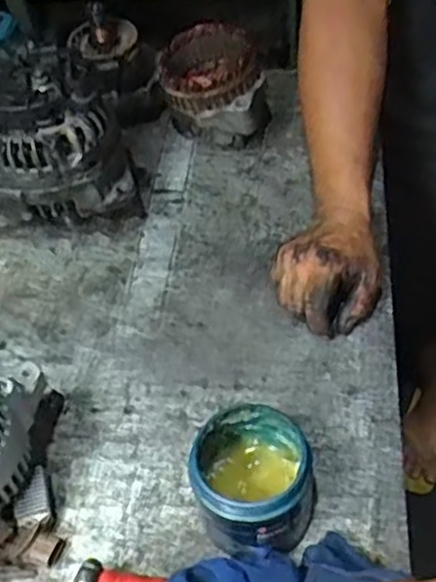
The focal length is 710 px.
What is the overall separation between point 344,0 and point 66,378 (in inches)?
19.30

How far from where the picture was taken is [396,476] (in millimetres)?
605

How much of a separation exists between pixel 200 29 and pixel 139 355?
1.448 ft

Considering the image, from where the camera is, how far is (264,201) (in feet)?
2.78

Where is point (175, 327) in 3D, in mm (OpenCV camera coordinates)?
(-44, 39, 733)

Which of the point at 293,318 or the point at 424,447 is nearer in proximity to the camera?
the point at 293,318

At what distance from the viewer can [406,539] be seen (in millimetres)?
565

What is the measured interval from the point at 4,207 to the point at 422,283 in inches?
29.21

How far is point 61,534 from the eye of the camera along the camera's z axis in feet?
1.95

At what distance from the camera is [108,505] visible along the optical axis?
610 millimetres

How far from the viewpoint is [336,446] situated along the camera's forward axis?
2.053 ft

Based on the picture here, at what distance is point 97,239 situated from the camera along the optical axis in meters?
0.84

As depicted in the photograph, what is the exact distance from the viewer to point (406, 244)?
1139 millimetres

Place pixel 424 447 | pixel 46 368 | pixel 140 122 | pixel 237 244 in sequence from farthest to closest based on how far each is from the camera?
1. pixel 424 447
2. pixel 140 122
3. pixel 237 244
4. pixel 46 368

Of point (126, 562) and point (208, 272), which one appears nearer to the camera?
point (126, 562)

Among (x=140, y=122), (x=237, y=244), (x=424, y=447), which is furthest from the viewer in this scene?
(x=424, y=447)

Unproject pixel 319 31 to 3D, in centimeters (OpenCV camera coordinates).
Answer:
(10.7, -27.4, 76.8)

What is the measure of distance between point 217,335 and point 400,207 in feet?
1.52

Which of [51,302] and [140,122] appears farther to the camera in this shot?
[140,122]

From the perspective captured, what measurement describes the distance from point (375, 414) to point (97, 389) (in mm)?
269

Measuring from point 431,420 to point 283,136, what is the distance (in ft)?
2.77

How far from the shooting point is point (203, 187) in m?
0.88

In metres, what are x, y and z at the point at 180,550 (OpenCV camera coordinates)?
(-0.031, 0.215, 0.575)
